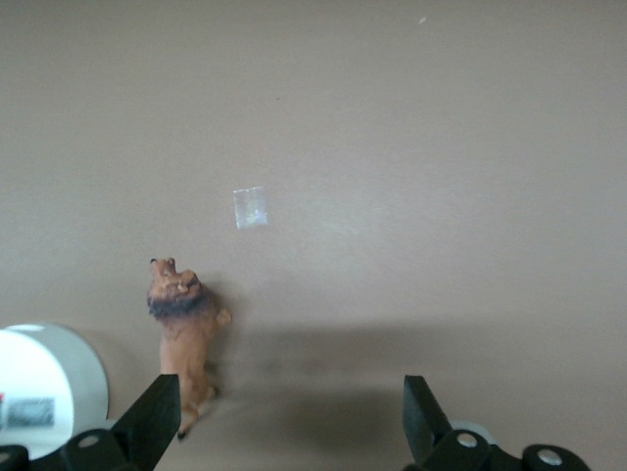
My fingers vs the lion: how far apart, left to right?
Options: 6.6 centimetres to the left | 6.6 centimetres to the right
6.6 centimetres to the left
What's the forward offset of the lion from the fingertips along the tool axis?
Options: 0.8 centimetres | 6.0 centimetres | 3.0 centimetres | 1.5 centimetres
6.0 centimetres
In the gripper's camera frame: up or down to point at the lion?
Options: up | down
up
